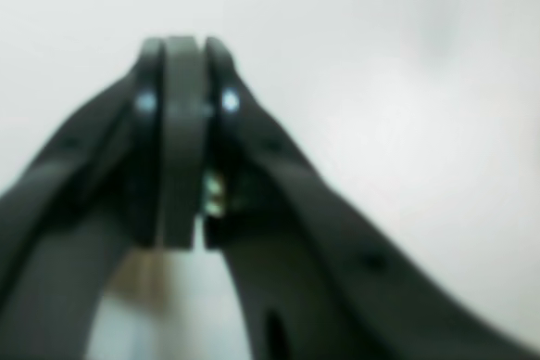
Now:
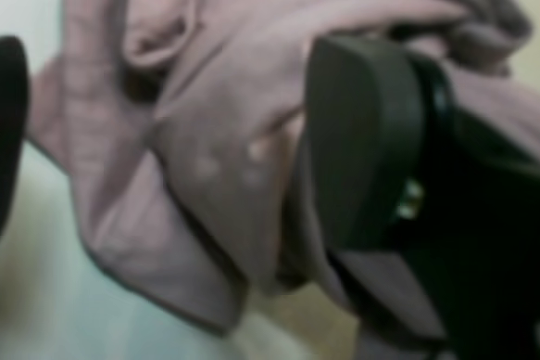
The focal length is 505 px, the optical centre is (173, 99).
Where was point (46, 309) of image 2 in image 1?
hidden
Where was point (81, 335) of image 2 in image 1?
hidden
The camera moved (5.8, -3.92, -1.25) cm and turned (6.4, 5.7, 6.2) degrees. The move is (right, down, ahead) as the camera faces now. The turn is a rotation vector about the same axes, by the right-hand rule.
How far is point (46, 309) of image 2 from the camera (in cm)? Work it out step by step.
In image 1: hidden, so can't triangulate
Depth ≈ 18.2 cm
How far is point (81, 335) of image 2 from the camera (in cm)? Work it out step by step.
In image 1: hidden, so can't triangulate
Depth ≈ 18.6 cm
